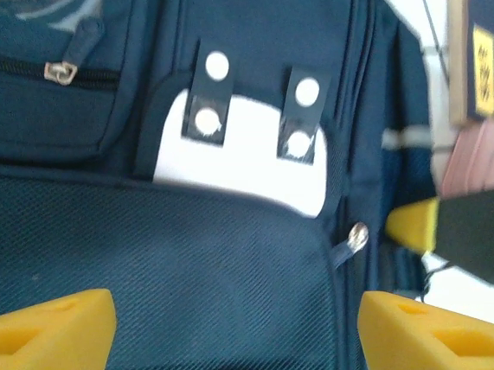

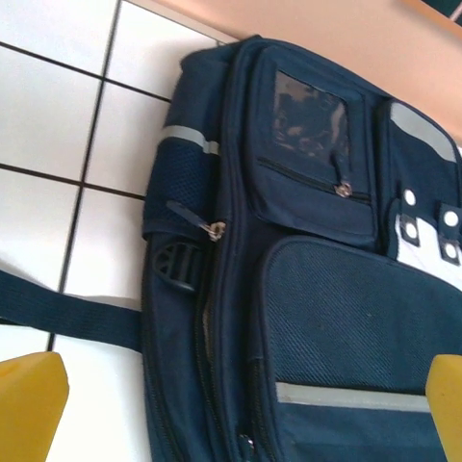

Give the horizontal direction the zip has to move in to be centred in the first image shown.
Right
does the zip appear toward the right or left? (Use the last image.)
Right
